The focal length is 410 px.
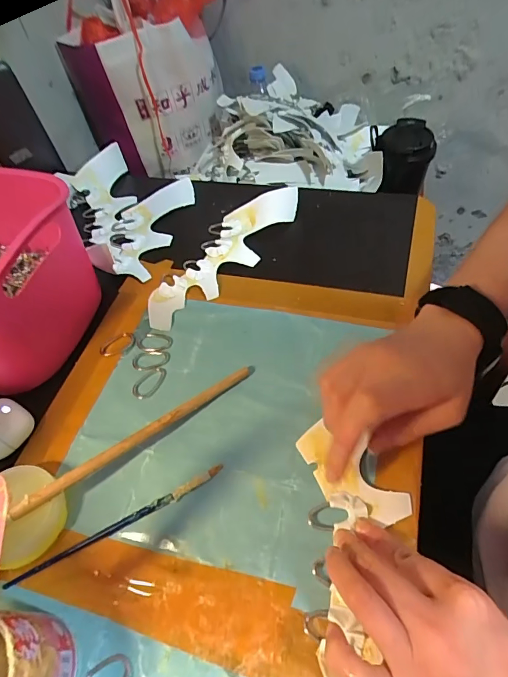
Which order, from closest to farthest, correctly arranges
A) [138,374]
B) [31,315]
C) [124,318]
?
[31,315]
[138,374]
[124,318]

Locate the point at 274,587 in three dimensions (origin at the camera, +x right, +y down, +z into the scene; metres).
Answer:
(0.014, 0.166, 0.271)

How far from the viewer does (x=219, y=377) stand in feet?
1.219

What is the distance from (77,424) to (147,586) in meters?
0.148

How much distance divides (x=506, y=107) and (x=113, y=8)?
731 mm

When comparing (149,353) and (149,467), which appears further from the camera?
(149,353)

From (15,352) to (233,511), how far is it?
218mm

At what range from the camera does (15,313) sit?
1.037 ft

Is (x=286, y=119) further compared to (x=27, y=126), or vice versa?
(x=286, y=119)

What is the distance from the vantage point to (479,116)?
77.6cm

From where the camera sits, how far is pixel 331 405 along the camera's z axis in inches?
10.90

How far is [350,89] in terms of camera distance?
80.3 cm

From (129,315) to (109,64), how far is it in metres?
0.462

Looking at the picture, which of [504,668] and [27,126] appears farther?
[27,126]

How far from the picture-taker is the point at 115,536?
30.0 centimetres

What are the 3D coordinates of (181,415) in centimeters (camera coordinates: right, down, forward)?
(-6.0, 6.3, 33.5)

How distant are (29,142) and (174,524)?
50.2cm

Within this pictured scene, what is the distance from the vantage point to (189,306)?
426mm

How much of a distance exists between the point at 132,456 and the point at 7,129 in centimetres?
44.0

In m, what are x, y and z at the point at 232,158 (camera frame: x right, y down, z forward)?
(-0.036, -0.295, 0.665)

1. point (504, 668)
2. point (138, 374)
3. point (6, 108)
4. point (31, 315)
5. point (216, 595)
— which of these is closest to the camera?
point (504, 668)

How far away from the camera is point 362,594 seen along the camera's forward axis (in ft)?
0.697

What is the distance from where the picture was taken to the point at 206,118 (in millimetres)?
772
